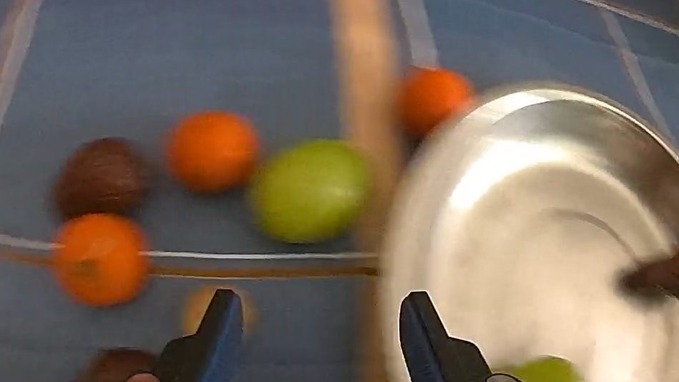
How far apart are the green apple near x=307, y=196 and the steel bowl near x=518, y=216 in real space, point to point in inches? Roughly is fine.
Approx. 4 inches.
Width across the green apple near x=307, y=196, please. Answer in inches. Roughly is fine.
Approx. 2 inches.
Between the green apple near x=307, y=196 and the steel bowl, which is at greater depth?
The steel bowl.
